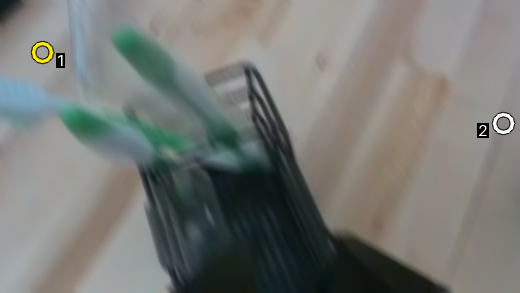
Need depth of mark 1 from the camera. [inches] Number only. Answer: 14.5
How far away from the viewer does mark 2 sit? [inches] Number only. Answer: 11.8
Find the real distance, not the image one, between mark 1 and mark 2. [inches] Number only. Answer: 15.6
